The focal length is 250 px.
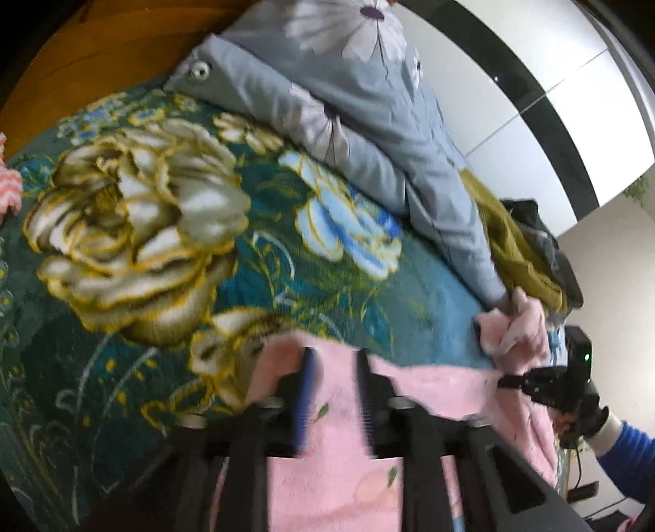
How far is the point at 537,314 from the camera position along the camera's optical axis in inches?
11.31

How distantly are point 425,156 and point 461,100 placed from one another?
1335 mm

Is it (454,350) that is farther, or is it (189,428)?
(454,350)

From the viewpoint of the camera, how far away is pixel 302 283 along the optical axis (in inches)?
8.27

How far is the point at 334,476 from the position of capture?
134 mm

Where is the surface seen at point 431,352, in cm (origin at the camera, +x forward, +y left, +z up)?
(26.8, -11.6, -7.6)

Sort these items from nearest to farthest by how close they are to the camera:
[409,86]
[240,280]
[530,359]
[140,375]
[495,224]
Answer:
[140,375] < [240,280] < [409,86] < [530,359] < [495,224]

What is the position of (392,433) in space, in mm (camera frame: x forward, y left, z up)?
(69, -20, -47)

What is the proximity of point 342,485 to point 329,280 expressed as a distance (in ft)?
0.566

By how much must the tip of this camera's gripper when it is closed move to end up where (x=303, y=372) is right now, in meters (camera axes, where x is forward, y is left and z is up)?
(-0.036, 0.011, 0.001)

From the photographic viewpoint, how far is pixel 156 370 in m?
0.115

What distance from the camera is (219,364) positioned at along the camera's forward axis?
0.467 feet

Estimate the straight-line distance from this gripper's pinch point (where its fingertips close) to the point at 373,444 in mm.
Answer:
68

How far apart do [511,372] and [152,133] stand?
0.608 m

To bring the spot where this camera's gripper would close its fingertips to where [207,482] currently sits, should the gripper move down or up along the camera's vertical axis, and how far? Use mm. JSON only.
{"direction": "down", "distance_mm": 22}

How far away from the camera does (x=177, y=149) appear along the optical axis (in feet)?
0.585

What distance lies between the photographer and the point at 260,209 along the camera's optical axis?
214 millimetres

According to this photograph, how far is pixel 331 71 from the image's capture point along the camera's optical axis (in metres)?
0.226

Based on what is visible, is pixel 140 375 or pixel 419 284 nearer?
pixel 140 375

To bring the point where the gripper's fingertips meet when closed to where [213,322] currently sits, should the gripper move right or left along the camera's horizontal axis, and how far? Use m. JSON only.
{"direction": "left", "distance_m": 0.077}

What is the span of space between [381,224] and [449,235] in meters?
0.113

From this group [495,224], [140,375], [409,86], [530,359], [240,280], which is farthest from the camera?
[495,224]

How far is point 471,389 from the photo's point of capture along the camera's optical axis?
10.37 inches

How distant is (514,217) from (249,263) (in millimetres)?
662

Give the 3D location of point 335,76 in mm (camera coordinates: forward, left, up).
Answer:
(231, -5, 262)

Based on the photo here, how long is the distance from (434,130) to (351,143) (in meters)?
0.737

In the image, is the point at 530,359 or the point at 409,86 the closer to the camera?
the point at 409,86
